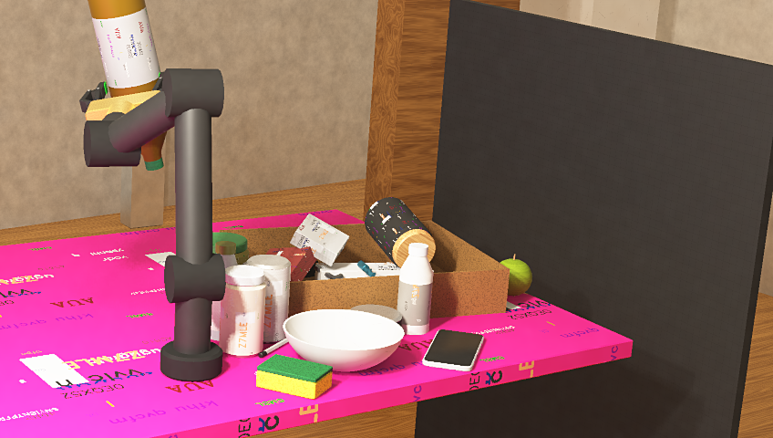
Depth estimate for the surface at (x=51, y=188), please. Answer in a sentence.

That's 5.3 m.

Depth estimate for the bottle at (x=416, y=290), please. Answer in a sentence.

That's 2.2 m.

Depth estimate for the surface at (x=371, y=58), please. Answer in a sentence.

That's 6.3 m.

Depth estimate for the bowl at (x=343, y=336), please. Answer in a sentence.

That's 2.2 m.

